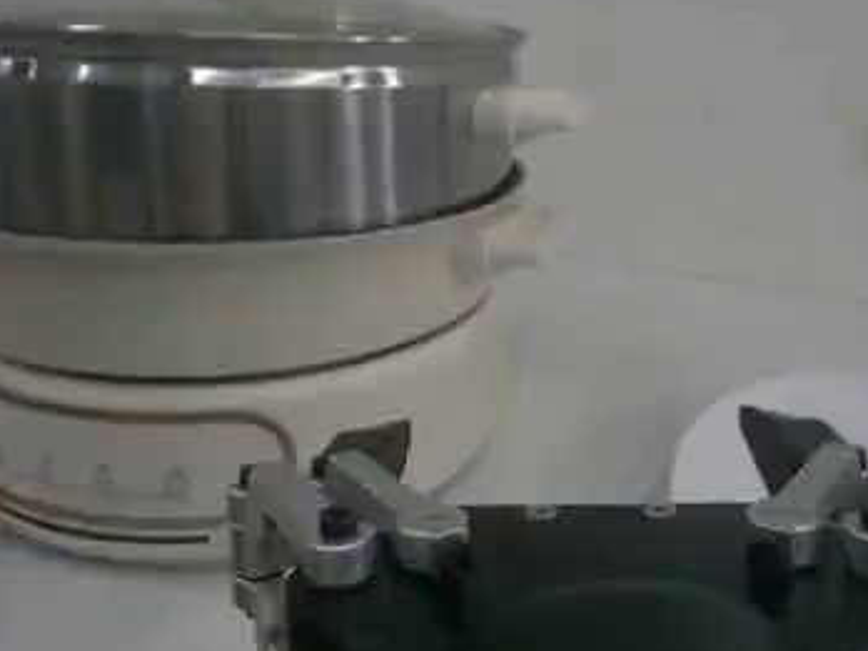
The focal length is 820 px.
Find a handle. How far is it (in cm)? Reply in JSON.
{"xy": [517, 110], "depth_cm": 34.8}
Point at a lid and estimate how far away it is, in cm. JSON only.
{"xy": [106, 16], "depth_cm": 29.8}
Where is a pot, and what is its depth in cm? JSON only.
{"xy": [218, 98], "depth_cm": 28.1}
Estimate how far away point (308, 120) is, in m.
0.296
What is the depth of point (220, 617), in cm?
31.9
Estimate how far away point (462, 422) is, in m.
0.394
